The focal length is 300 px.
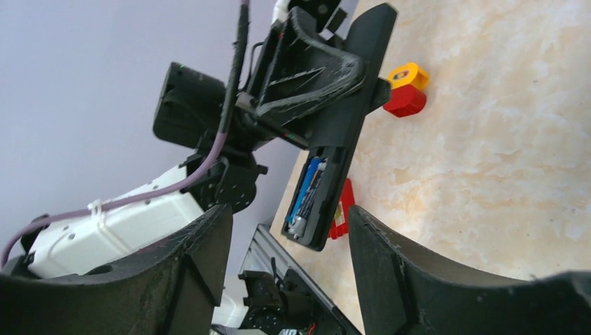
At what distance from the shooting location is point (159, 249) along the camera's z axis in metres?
0.089

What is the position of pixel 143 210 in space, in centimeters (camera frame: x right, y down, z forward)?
(-15.9, 4.3, 31.5)

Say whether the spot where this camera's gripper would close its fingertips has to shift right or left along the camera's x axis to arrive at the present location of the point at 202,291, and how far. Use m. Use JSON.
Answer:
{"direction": "left", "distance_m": 0.028}

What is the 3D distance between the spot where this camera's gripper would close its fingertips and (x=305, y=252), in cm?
49.4

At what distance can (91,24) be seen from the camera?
1.829ft

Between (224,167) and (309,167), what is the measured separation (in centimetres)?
15.2

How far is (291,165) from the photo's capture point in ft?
2.666

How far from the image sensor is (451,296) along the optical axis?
51 millimetres

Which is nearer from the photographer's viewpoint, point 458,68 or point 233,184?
point 233,184

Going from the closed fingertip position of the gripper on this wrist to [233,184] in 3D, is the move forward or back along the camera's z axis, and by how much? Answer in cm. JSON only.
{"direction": "forward", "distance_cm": 16.5}

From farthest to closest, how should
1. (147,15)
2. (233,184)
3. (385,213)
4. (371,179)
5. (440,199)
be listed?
(147,15) → (371,179) → (385,213) → (440,199) → (233,184)

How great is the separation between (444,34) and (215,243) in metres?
0.516

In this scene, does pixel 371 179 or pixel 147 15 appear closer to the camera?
pixel 371 179

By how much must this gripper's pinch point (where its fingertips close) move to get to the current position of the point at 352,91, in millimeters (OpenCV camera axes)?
(35, -63, 15)

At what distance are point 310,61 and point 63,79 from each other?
579mm

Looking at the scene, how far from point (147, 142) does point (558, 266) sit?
0.693 meters

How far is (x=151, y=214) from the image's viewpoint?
1.041 feet

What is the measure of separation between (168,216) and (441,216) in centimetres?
33.9

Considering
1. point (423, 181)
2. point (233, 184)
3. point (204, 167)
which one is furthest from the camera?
point (423, 181)

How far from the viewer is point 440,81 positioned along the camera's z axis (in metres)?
0.462

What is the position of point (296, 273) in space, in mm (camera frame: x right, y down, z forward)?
(2, 211, 610)

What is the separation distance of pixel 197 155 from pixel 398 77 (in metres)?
0.347

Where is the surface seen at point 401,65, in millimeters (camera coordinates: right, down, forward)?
(191, -187, 542)

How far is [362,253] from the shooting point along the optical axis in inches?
4.57

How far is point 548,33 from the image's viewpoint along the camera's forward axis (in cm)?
35.2

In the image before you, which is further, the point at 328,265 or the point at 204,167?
the point at 328,265

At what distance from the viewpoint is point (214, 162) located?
31.0cm
